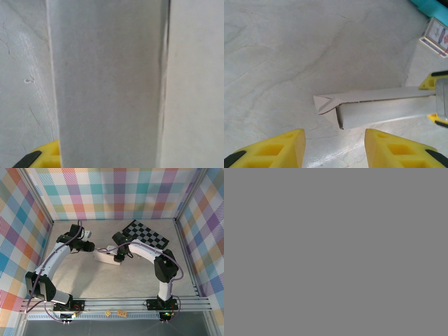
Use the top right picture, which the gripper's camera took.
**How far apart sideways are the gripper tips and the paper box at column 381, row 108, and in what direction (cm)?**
right by 4.6 centimetres

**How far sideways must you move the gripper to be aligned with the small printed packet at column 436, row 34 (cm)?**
right by 24.3 centimetres

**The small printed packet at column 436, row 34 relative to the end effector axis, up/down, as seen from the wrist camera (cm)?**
up by 3.7 centimetres

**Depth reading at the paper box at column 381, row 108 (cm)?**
13.5 centimetres

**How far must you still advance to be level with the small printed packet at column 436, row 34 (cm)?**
27.4 centimetres

